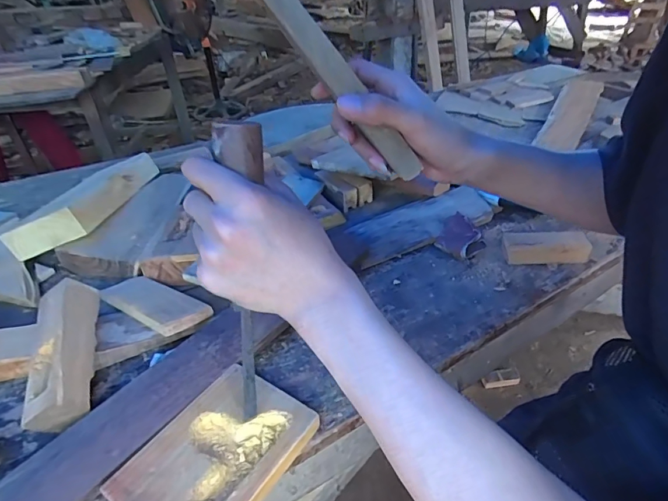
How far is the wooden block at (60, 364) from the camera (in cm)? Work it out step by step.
Opposite edges: (75, 280), (53, 432)
True size ≈ 15.0 cm
Apparent size = sqrt((75 - 53)^2 + (432 - 280)^2) = 154 px
Focal length ≈ 440 px
Depth = focal length * true size / apparent size = 440 * 15.0 / 154 = 42.9 cm
